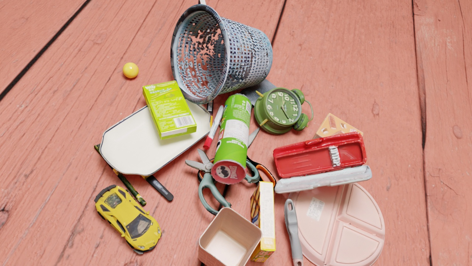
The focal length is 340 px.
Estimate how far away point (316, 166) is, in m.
0.677
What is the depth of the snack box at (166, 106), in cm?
79.5
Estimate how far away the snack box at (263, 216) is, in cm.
68.6
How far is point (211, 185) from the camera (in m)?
0.718
